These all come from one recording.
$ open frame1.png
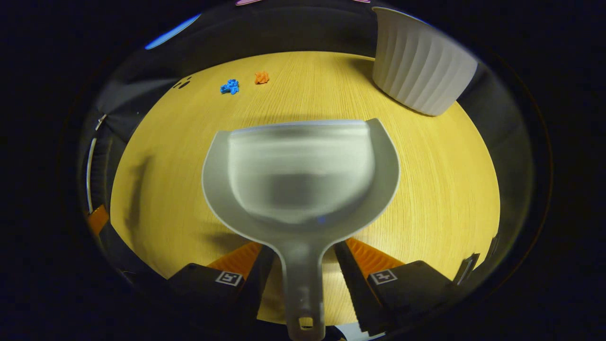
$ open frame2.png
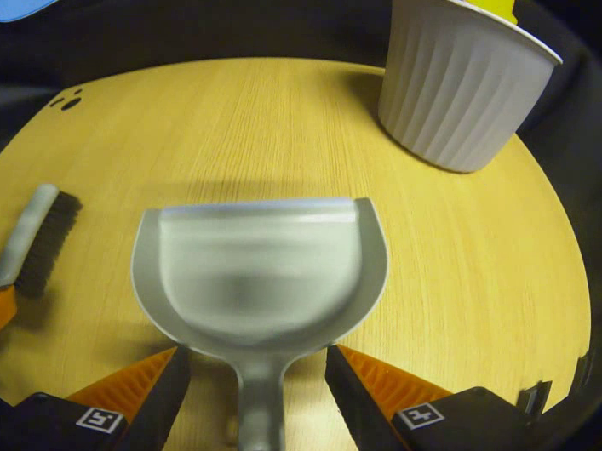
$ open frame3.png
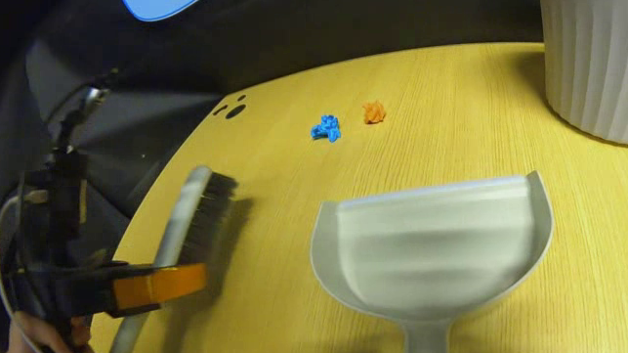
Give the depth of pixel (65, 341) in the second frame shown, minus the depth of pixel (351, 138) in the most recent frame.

-0.272 m

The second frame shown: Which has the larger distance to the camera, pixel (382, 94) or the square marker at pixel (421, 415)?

Pixel (382, 94)

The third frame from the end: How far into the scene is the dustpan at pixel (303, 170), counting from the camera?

0.165 m

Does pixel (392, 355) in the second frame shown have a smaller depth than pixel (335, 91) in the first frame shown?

Yes

